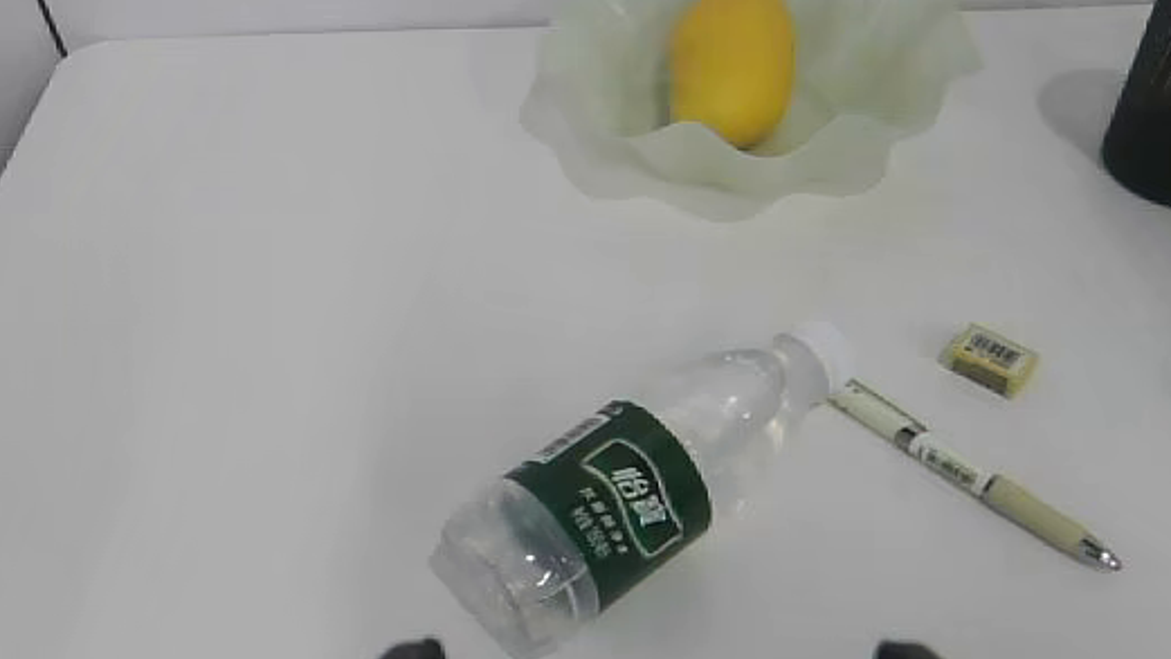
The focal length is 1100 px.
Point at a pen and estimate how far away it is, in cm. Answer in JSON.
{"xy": [1005, 498], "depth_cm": 42.7}
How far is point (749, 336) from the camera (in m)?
0.494
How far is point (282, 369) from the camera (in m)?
0.482
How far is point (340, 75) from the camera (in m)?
0.631
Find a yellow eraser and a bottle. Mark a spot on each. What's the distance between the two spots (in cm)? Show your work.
Yellow eraser: at (981, 354), depth ≈ 47.1 cm
Bottle: at (616, 498), depth ≈ 36.8 cm
Offset in the image plane ≈ 16.3 cm
Depth offset = 47.1 - 36.8 = 10.3 cm
Total distance = √(offset in the image plane² + depth offset²) = √(16.3² + 10.3²) = 19.3 cm
